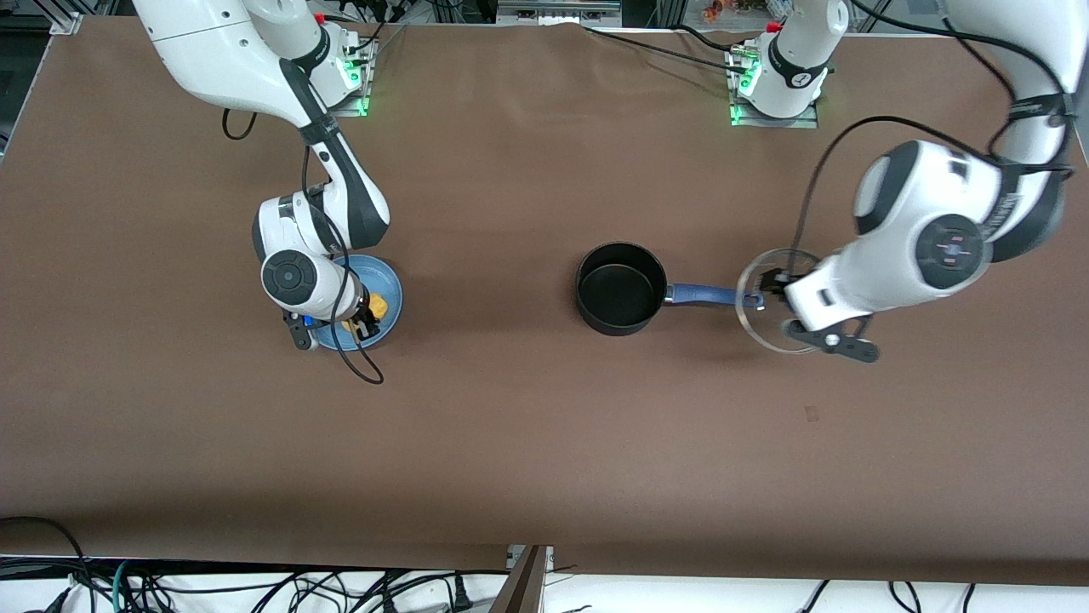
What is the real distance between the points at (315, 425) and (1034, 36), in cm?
114.2
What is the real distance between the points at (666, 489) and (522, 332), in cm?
39.3
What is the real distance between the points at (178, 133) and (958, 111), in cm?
176.0
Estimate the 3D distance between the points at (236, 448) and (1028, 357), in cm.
151.9
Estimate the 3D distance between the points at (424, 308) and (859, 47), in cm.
118.0
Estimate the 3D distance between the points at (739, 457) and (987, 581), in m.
0.454
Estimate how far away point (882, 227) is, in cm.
57.6
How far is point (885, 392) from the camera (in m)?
1.056
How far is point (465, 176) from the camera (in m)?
1.205
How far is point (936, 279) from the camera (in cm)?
51.8
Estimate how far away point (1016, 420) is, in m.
1.042
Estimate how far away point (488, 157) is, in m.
1.220
